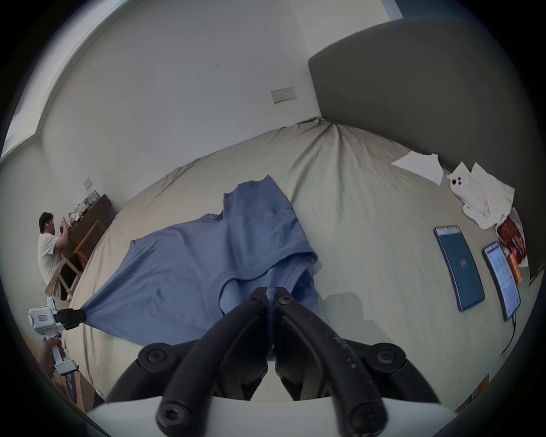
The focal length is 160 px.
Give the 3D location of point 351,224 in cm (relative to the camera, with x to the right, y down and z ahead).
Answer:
(14.8, 1.1, 28.2)

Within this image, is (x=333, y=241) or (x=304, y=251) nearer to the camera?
(x=304, y=251)

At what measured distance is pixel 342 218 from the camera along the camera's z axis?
0.300 metres

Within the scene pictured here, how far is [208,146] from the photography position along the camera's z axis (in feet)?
3.678

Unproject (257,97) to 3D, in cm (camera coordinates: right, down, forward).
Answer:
(-11.6, -88.1, 95.3)

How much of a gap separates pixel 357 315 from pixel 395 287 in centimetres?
6.9

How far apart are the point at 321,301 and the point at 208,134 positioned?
4.198 ft

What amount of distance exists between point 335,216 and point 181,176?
101.5cm

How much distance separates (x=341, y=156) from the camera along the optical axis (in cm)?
49.2

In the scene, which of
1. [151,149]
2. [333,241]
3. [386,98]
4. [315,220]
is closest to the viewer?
[333,241]

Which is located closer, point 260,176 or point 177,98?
point 260,176

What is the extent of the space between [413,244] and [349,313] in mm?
164

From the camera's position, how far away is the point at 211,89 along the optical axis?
33.62 inches

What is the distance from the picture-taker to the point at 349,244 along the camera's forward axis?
0.834ft

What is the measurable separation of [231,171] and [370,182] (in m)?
0.552

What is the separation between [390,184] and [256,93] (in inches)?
43.36

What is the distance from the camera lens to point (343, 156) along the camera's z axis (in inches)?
19.34

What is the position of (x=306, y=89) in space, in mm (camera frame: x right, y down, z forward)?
(248, -979, 945)

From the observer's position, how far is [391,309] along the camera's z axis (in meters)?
0.155

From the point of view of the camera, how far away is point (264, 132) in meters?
1.131

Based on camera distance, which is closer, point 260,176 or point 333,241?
point 333,241

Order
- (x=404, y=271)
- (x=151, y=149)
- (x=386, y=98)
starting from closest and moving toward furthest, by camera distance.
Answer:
(x=404, y=271) → (x=386, y=98) → (x=151, y=149)

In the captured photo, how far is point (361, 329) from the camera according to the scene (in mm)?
154
